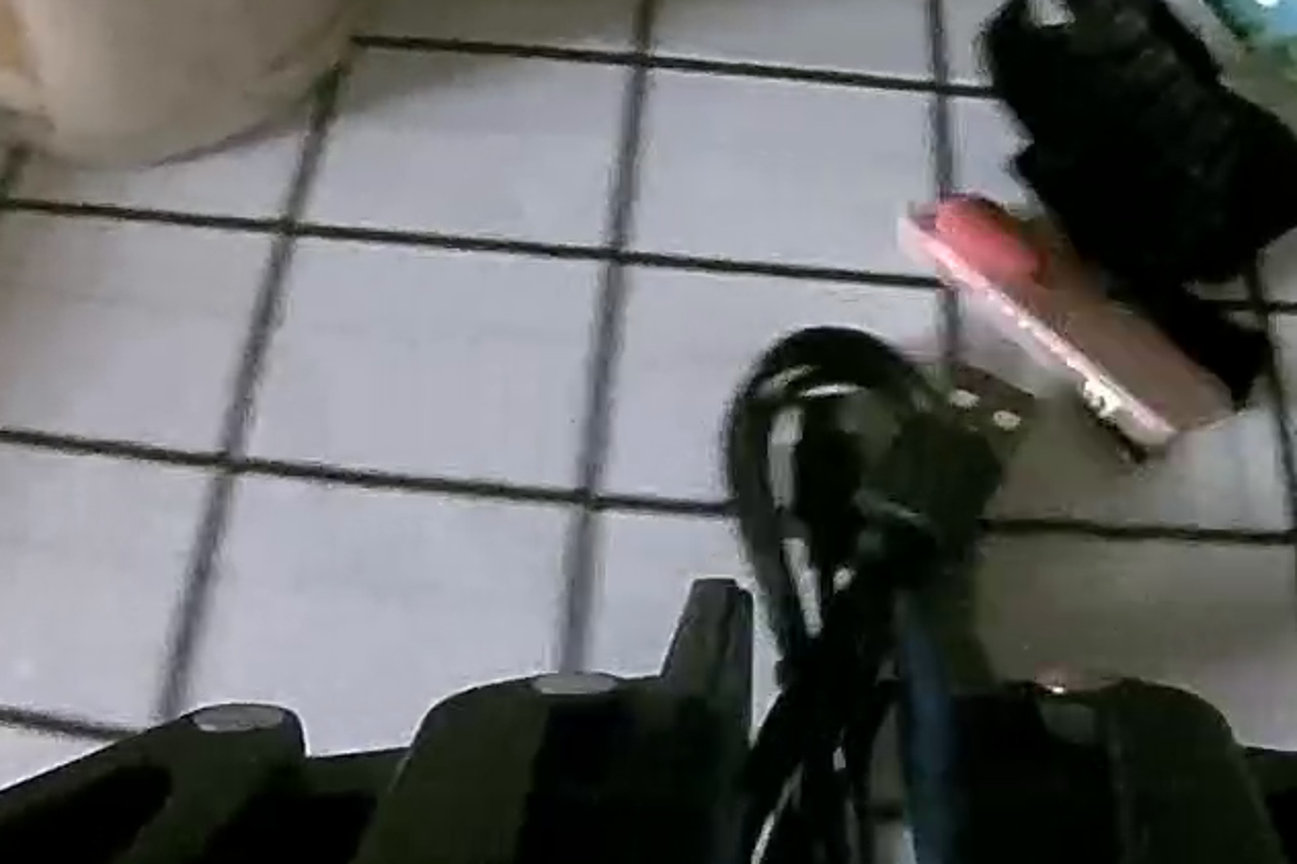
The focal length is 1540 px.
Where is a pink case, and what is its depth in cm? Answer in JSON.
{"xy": [1062, 337], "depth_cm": 20.7}
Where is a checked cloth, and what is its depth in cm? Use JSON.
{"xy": [397, 327], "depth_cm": 20.4}
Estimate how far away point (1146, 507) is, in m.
0.199
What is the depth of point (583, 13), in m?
0.246
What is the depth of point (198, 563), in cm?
17.8
